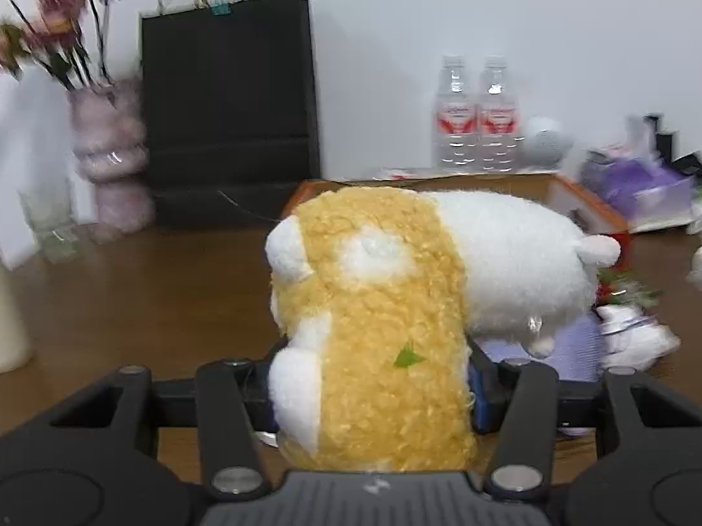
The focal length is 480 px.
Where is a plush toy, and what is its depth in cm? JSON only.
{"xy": [383, 277], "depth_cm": 12.0}
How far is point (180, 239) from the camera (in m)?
0.65
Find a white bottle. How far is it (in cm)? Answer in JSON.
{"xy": [454, 127], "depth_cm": 70.6}
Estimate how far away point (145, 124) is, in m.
0.64
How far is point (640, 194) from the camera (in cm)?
56.1
